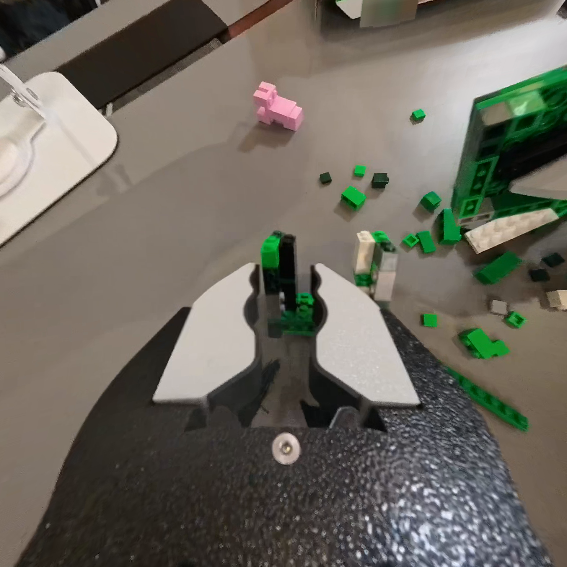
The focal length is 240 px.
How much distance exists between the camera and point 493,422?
140 mm

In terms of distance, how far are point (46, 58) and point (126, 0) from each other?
0.12 meters

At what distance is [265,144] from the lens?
21.2cm

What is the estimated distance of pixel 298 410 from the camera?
154mm

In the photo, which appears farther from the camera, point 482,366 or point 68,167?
point 68,167

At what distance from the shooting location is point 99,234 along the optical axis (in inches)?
8.22

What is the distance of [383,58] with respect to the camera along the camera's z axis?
22.1 cm

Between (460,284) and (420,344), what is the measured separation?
0.373 feet

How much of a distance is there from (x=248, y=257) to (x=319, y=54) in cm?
21.7

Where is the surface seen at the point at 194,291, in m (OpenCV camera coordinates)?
(-0.069, 0.006, 0.184)

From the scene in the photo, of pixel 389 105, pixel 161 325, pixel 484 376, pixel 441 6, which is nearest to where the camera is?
pixel 484 376

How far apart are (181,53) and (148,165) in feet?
0.47

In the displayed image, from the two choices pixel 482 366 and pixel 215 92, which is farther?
pixel 215 92

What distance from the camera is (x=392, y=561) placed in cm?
3.7

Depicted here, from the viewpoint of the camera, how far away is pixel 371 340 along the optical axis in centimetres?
8.0

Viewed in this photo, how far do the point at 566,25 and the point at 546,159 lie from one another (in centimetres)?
24.0

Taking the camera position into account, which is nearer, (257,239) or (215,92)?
(257,239)

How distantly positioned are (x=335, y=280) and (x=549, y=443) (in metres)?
0.16

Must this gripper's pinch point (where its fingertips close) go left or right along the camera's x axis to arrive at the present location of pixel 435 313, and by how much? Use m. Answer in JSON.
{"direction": "right", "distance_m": 0.101}

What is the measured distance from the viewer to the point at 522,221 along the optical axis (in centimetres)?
15.6

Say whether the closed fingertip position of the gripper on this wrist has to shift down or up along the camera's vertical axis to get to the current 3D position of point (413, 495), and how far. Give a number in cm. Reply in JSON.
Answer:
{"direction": "down", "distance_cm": 4.8}

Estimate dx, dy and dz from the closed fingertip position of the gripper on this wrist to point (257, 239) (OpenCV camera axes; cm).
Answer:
(-2.1, -2.6, 4.6)

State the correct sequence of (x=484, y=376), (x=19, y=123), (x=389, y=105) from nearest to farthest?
(x=484, y=376), (x=389, y=105), (x=19, y=123)

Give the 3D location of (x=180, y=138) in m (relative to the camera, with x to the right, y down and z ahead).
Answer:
(-0.098, -0.137, 0.226)

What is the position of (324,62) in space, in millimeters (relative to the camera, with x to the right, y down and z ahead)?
(39, -212, 228)

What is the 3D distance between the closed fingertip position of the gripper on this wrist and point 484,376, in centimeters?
14.0

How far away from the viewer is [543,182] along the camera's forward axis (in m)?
0.10
